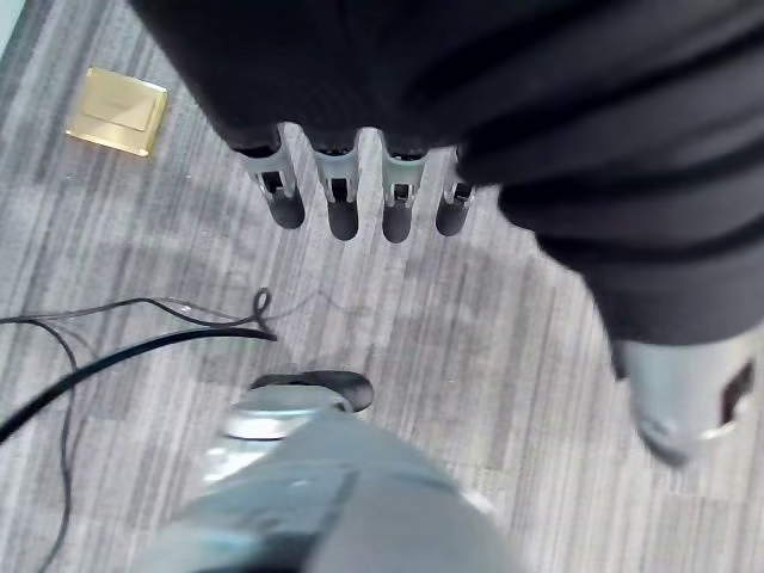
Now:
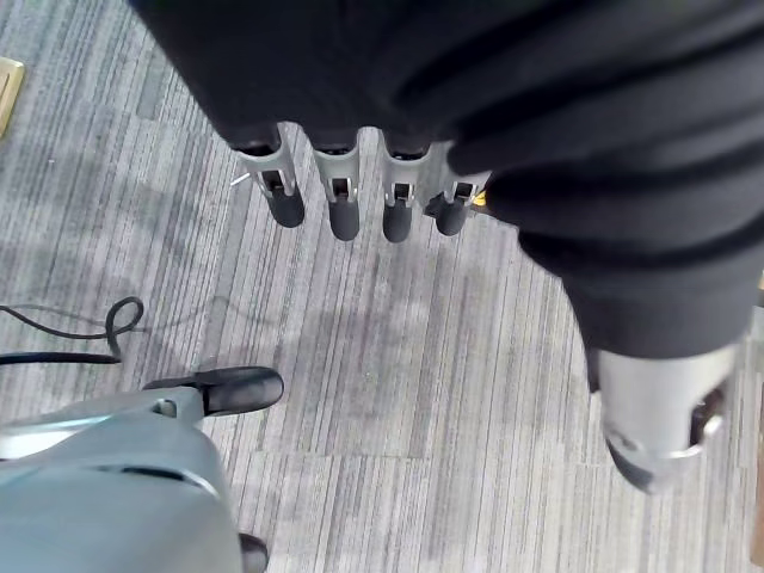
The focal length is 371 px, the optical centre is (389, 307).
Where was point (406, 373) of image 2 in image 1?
[488, 383]
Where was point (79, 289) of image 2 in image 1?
[208, 289]
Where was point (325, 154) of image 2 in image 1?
on the gripper
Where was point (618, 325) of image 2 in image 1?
on the gripper
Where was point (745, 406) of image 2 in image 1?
out of view
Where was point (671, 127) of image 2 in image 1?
on the gripper
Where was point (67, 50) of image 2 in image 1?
hidden
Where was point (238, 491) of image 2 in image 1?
hidden
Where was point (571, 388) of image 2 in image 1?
hidden
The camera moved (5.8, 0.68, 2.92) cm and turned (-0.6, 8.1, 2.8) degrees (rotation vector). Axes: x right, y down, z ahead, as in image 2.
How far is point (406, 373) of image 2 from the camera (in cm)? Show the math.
Same point in image 1: (488, 383)
Lens distortion: small
Without the rotation = (488, 383) rotated by (0.6, -8.1, -2.8) degrees = (437, 373)
Disparity in x = 437 - 406 = 31 px
Pixels from centre = 437 - 389 = 48 px
Depth = (focal length * move right - pixels from centre * move ahead) / disparity = (371 * 5.8 - 48 * 2.92) / 31 = (2151.8 - 140.16) / 31 = 2011.64 / 31 = 64.9 cm
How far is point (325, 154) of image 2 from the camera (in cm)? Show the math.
Same point in image 1: it moves with the camera, so can't triangulate
Depth by eye: about 12.8 cm
